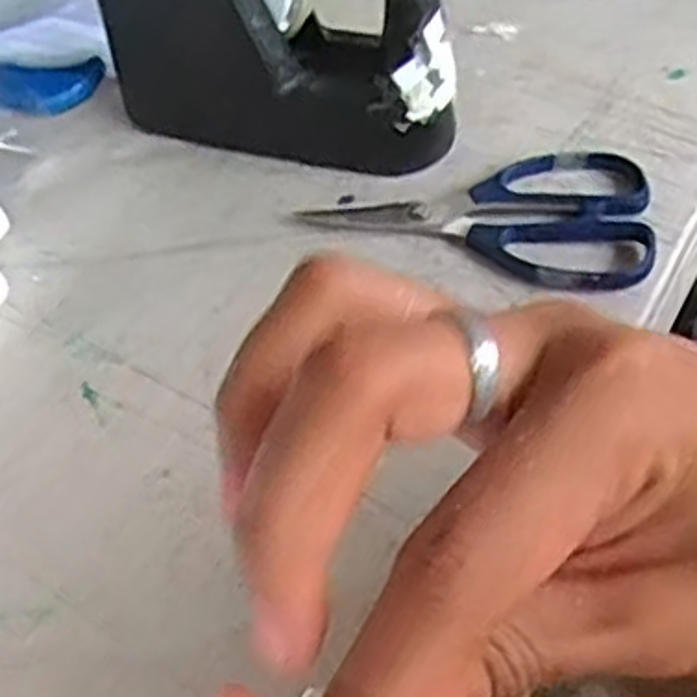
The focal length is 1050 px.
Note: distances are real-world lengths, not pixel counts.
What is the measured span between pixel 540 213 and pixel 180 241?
179 millimetres

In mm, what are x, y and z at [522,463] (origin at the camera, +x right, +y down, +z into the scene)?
(27, 18, 165)

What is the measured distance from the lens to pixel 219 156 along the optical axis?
0.566m

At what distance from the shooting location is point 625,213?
49.7 cm

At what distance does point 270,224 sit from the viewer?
0.523 metres

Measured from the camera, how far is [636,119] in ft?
1.803

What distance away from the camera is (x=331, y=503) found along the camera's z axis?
0.539ft

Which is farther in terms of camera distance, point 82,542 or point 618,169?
point 618,169

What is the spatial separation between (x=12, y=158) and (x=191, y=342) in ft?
0.597

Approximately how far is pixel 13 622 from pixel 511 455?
0.968ft

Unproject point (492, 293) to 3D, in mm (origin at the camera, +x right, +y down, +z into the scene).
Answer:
(67, -26, 488)

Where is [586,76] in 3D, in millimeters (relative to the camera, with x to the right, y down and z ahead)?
(131, -150, 575)

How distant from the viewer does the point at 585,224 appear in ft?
1.623

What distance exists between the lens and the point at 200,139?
0.567 m

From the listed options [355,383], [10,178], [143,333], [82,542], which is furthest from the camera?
[10,178]

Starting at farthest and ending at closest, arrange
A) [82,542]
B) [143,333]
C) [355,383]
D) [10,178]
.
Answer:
[10,178]
[143,333]
[82,542]
[355,383]

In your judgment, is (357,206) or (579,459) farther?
(357,206)

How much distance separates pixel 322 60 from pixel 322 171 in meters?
0.058

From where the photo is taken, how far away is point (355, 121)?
524 millimetres

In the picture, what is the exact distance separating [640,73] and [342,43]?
0.165 meters

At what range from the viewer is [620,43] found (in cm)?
58.8

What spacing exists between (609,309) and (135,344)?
217 mm
